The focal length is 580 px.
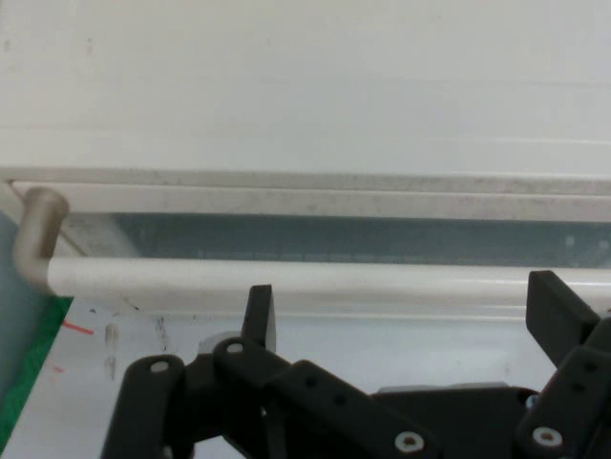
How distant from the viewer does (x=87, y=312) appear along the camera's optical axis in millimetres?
592

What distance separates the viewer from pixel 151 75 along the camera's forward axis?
31.1 cm

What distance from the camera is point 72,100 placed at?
305mm

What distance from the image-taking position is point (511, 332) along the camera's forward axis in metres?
0.58

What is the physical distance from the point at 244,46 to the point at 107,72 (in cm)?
7.5

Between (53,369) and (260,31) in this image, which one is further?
(53,369)

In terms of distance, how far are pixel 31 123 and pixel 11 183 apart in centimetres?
3.3

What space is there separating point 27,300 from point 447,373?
0.42 meters

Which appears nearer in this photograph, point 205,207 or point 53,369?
point 205,207

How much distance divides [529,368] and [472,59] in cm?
36.5

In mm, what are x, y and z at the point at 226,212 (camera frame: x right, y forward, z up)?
(-45, 326, 9)

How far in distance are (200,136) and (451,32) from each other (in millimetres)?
149

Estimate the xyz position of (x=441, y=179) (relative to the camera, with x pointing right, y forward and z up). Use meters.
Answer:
(0.068, 0.291, 0.025)

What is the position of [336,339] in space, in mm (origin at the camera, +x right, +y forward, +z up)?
(30, 579, -111)

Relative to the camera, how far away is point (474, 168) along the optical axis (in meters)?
0.29

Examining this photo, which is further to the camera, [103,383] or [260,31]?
[103,383]

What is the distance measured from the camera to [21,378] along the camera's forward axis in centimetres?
57.2

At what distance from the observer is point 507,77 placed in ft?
1.01

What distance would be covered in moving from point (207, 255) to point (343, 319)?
0.22 meters

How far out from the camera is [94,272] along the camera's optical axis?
28.4cm

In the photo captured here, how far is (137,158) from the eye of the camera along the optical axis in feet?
0.95
